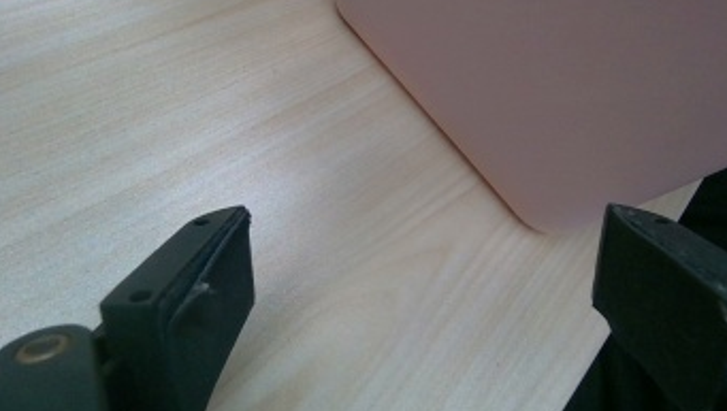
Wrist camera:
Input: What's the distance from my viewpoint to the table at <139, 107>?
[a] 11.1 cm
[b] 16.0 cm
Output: [b]
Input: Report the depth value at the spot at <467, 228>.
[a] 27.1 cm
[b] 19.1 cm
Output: [b]
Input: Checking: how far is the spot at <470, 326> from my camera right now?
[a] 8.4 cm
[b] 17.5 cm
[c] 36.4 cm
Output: [b]
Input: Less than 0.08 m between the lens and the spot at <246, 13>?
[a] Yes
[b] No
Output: [b]
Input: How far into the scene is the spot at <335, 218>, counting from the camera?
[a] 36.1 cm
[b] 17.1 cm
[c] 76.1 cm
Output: [b]
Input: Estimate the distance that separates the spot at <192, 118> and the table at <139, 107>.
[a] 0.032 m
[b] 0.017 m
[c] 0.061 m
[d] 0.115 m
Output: [b]
